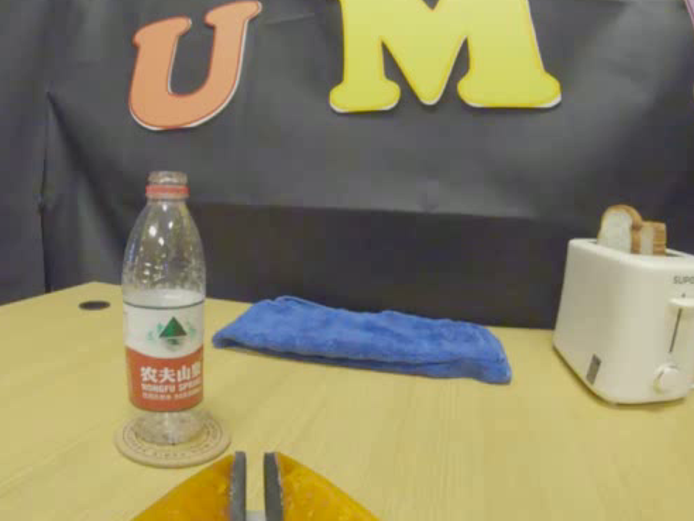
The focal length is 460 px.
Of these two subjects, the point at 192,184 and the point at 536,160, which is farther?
the point at 192,184

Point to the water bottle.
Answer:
(164, 307)

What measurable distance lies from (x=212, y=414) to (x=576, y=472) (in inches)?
12.20

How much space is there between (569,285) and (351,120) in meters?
0.425

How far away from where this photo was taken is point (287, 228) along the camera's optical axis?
0.724 meters

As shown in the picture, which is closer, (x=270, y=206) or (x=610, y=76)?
(x=610, y=76)

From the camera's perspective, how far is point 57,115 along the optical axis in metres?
0.833

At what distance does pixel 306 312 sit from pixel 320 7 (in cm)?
58.7

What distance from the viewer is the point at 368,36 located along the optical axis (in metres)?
0.653

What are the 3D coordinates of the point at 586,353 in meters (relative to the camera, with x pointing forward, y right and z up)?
(0.457, 0.280, -0.118)

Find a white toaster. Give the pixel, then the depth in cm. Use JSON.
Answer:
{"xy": [635, 319], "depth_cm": 37.4}

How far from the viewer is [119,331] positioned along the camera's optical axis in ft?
1.820

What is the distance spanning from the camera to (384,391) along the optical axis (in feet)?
1.449

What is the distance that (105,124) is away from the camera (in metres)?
0.812

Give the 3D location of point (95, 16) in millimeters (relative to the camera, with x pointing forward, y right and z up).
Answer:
(818, -580, 690)

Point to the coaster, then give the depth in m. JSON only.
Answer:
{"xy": [172, 442], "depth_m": 0.295}

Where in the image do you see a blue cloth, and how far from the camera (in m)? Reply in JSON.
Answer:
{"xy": [367, 339], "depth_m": 0.536}

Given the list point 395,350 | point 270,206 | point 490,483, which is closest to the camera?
point 490,483

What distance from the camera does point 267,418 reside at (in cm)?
36.2

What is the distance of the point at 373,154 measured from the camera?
0.675m

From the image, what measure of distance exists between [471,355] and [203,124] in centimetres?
62.9
